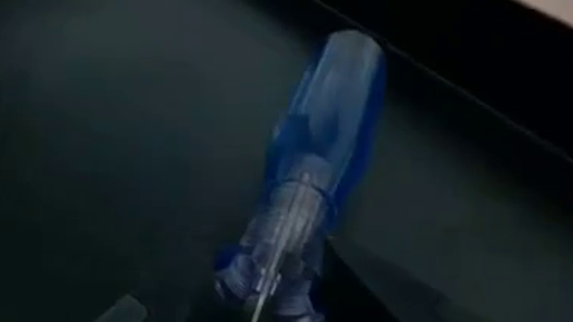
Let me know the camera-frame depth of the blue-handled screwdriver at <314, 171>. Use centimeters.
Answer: around 12.7 cm
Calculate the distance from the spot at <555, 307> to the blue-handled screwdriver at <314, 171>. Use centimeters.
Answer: around 7.4 cm
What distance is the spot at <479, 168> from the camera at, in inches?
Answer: around 6.9 in
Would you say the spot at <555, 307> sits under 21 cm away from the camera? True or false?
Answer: true
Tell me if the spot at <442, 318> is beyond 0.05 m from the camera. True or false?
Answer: true
